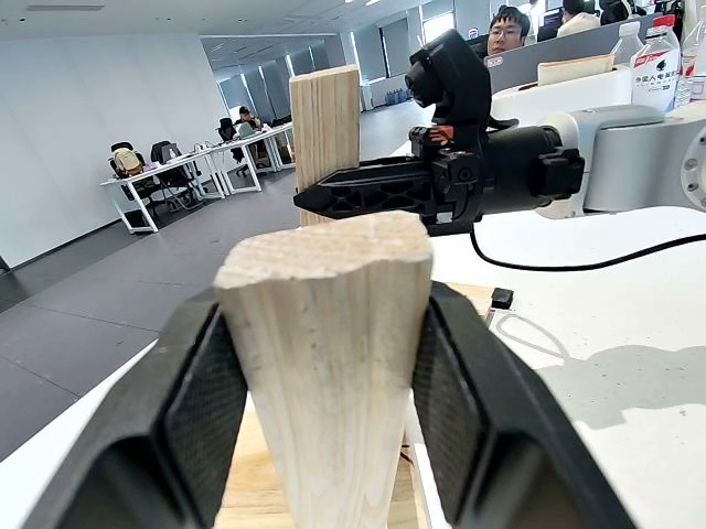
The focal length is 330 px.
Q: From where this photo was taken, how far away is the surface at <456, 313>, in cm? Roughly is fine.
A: 7 cm
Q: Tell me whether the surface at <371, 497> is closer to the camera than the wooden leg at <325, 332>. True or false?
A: false
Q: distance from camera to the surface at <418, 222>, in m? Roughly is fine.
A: 0.08 m
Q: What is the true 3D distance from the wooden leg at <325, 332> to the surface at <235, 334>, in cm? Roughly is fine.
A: 2 cm
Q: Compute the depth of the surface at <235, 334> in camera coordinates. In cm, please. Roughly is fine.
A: 7 cm
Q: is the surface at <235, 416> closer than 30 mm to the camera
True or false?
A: false
